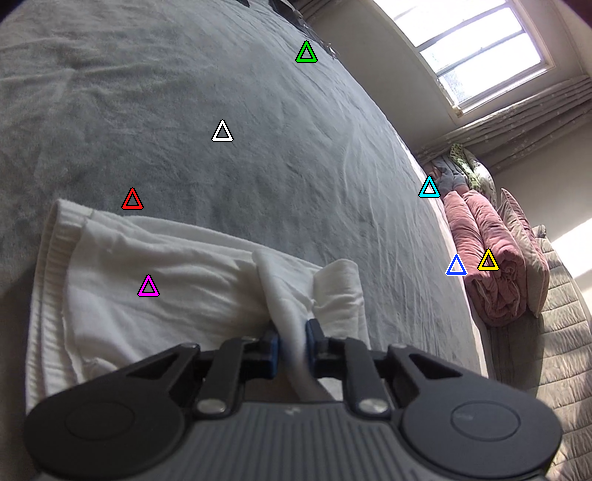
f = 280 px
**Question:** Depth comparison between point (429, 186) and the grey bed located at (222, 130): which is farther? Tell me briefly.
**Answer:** Point (429, 186) lies farther out.

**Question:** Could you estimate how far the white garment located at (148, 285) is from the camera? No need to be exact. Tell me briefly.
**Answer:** About 12 centimeters.

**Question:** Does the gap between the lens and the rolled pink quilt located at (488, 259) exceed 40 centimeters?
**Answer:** Yes.

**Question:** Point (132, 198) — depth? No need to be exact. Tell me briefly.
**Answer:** Estimated at 14 centimeters.

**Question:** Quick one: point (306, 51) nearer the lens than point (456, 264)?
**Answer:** Yes.

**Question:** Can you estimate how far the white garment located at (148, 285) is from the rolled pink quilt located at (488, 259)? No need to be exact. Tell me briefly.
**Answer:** 124 centimeters

